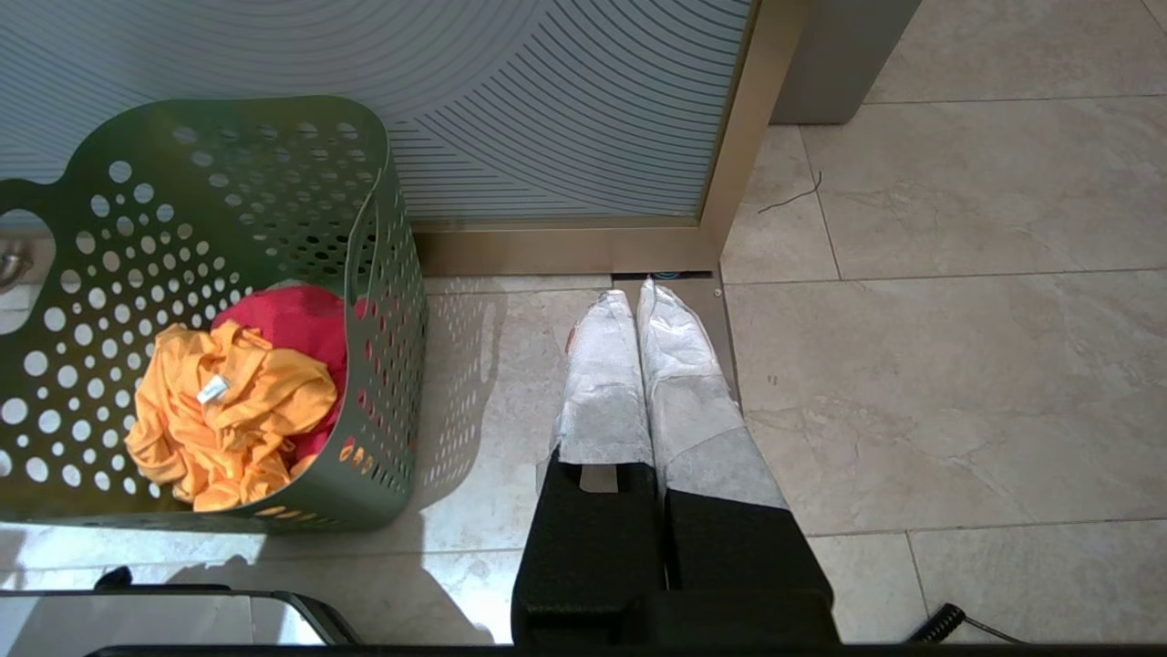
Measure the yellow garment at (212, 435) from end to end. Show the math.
Actual size ≈ 17.3 cm
Edges: (182, 499), (260, 338)
Size in the image = √((260 - 182)² + (499 - 338)²) = 179 px
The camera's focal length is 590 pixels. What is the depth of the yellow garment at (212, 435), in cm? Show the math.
Distance = focal length · actual size / size in the image = 590 · 17.3 / 179 = 57.0 cm
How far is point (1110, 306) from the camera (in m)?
0.768
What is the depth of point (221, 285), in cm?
68.6
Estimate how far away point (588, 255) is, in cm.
77.3
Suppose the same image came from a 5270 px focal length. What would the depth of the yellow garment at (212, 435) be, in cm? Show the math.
Distance = focal length · actual size / size in the image = 5270 · 17.3 / 179 = 509.3 cm
